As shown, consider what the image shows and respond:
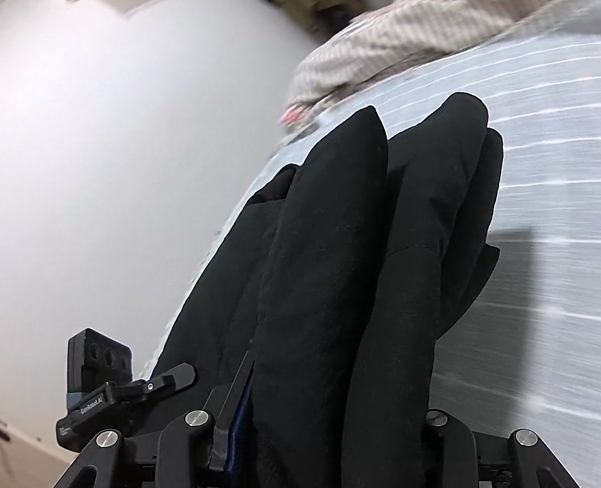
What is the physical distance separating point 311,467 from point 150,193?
1.407 m

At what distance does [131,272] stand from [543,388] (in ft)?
4.526

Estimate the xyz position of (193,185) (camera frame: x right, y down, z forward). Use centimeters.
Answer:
(-50.1, -28.0, 139.4)

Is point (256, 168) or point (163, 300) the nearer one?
point (163, 300)

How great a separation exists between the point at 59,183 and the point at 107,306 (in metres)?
0.579

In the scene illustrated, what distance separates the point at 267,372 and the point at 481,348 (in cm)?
17.4

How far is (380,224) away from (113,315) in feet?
4.363

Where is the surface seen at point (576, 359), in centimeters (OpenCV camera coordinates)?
(17.9, 6.9, 13.2)

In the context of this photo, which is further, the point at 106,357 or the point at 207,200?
the point at 207,200

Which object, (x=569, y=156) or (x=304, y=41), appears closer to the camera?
(x=569, y=156)

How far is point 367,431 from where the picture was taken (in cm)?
7.5

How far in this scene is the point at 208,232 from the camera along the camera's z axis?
56.10 inches

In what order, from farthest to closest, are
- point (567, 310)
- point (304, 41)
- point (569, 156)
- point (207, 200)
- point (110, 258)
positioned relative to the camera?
point (304, 41) → point (207, 200) → point (110, 258) → point (569, 156) → point (567, 310)

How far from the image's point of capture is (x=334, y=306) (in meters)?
0.104

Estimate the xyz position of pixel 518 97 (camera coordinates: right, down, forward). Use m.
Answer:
(0.299, -0.218, 0.327)

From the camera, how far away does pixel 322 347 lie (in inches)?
3.88

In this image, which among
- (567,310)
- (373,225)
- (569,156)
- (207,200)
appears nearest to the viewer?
(373,225)

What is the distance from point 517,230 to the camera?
228 millimetres

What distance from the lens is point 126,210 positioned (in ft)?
3.963

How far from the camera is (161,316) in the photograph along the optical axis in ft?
4.136

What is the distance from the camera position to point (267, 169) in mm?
983

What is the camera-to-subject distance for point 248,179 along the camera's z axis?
1.559 meters

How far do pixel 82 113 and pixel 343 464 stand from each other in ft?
5.238
